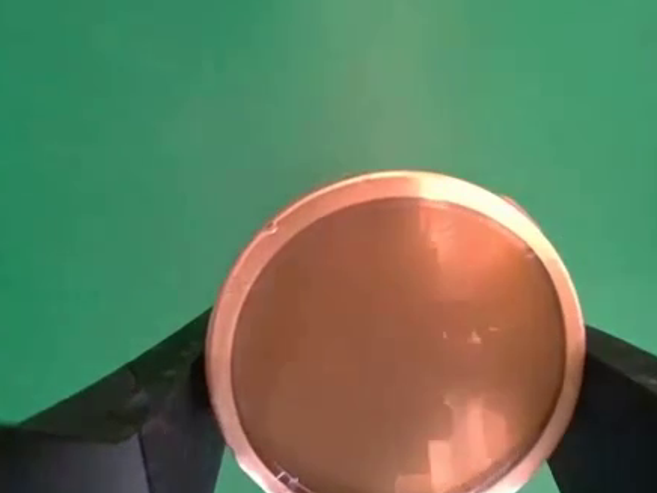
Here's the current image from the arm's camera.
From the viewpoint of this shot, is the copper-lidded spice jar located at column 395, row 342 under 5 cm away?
No
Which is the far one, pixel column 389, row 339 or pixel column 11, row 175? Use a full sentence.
Measured from the camera, the farther of pixel column 389, row 339 and pixel column 11, row 175 is pixel column 11, row 175.
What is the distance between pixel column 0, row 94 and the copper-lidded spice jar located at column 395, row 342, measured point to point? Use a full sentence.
The distance from pixel column 0, row 94 to the copper-lidded spice jar located at column 395, row 342 is 20.3 cm.
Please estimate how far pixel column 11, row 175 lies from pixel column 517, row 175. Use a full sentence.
Pixel column 517, row 175 lies at a distance from pixel column 11, row 175 of about 20.7 cm.
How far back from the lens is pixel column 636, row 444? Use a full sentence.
The z-distance from the camera to pixel column 636, row 444 is 6.7 cm.
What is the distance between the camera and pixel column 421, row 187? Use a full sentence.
Measured from the camera, pixel column 421, row 187 is 8.1 cm away.
